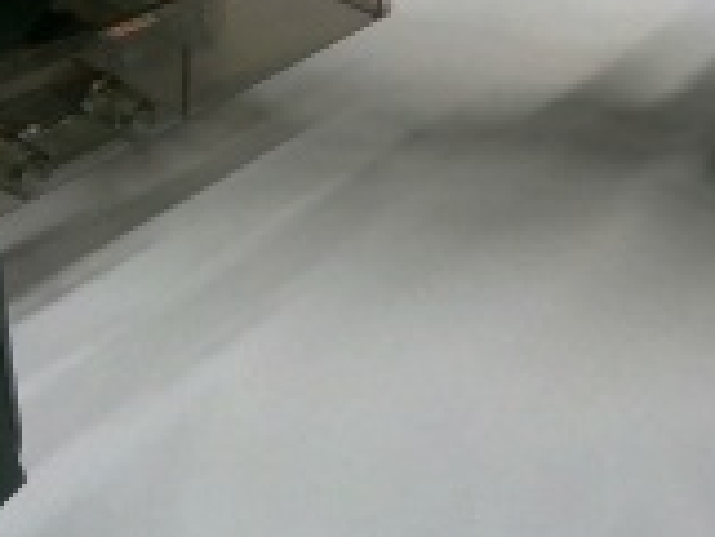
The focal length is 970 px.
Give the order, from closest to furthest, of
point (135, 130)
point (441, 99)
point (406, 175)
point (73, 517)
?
point (73, 517)
point (135, 130)
point (406, 175)
point (441, 99)

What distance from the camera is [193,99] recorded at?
0.216 metres

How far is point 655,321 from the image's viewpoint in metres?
0.223

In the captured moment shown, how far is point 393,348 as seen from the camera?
211mm

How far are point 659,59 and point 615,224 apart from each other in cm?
10.3

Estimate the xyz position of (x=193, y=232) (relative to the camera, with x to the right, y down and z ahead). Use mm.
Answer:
(-40, -9, 237)

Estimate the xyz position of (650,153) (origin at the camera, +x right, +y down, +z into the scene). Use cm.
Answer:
(8.6, -3.4, 27.9)

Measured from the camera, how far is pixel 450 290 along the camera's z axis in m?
0.226

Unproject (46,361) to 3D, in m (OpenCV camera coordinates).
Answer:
(-0.064, 0.019, 0.202)

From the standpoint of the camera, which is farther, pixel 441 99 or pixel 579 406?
pixel 441 99

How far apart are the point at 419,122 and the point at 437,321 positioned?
0.086m

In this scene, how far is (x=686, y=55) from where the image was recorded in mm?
330

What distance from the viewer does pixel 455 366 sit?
20.8 cm

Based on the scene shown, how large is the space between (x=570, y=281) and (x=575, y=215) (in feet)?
0.093

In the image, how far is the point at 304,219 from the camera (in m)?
0.244

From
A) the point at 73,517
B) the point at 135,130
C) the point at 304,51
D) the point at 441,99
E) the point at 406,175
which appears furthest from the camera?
the point at 441,99

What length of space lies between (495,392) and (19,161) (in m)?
0.104

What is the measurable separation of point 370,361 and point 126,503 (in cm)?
5.8

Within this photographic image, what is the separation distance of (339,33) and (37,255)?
0.094 meters

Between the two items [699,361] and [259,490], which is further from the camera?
[699,361]

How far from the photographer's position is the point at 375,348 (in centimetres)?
21.0

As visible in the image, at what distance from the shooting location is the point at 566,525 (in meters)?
0.178

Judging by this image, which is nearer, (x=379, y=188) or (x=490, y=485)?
(x=490, y=485)
